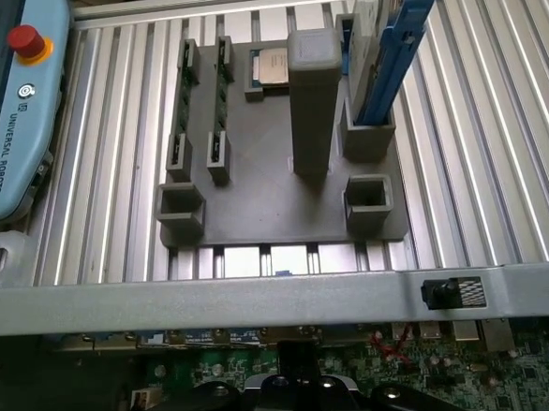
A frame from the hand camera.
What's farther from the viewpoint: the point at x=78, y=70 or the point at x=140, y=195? The point at x=78, y=70.
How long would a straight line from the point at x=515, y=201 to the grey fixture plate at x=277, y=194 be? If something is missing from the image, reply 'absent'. ~201 mm.
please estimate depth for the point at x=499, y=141 ~337 mm.
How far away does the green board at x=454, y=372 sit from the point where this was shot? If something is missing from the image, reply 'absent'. ~244 mm.
